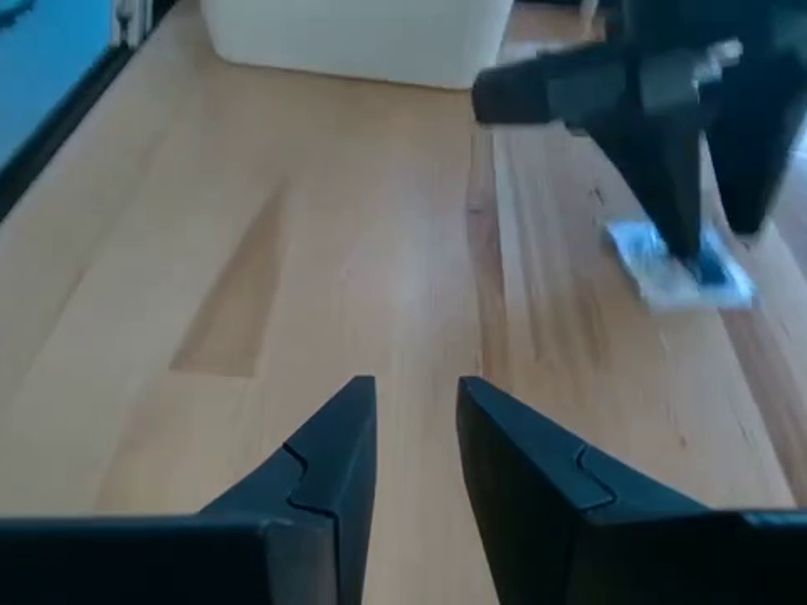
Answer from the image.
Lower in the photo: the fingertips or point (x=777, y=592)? point (x=777, y=592)
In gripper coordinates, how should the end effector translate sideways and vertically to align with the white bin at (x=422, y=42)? right: 1.8cm, up: 8.6cm
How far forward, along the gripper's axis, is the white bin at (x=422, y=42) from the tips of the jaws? ~24.6cm
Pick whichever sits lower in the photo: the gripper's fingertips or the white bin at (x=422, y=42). the gripper's fingertips
